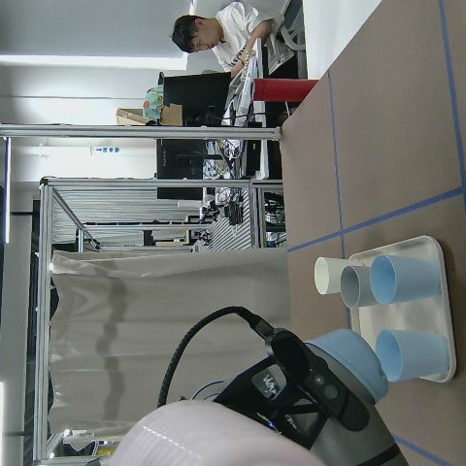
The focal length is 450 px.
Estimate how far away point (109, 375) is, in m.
1.88
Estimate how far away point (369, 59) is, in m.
0.89
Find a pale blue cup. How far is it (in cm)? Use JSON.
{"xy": [402, 279], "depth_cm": 64.4}
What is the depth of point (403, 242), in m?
0.75
